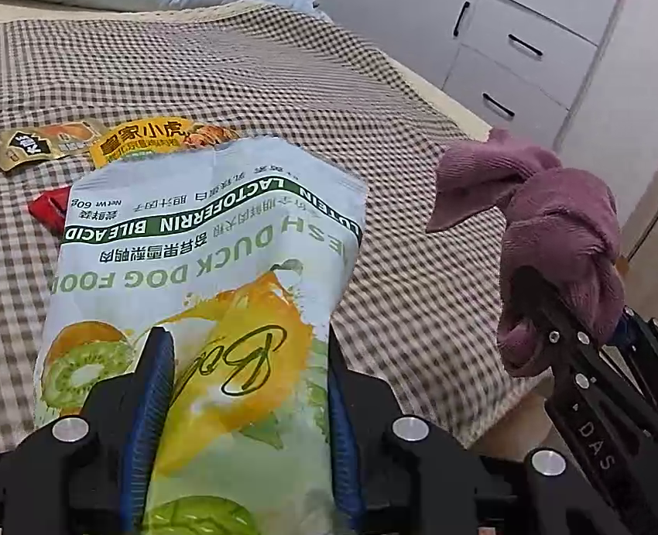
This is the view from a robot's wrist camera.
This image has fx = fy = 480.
Could you estimate how far the dog food pouch near (214, 321) is from the camera (mm)? No need to be exact. Answer: Its depth is about 110 mm.
depth check: the small dark-and-gold sachet near (32, 147) beyond the surface at (443, 458)? Answer: yes
Report the depth value at the surface at (505, 269). (in mm) No need to be exact. Answer: The surface at (505, 269) sits about 214 mm away.
As seen in the photo, which lies farther from the camera: the surface at (451, 252) or the surface at (555, 49)? Answer: The more distant is the surface at (555, 49).
The surface at (104, 444) and the surface at (572, 410): which one is nearer to the camera? Answer: The surface at (104, 444), I think.
Along the viewing direction, how far away is the surface at (166, 274) (mm)? No need to be exact. Answer: Around 123 mm.
What distance is there between the small dark-and-gold sachet near (32, 147) and the dog food pouch near (214, 321) (mm)? No need to be exact. Answer: Close to 357 mm.
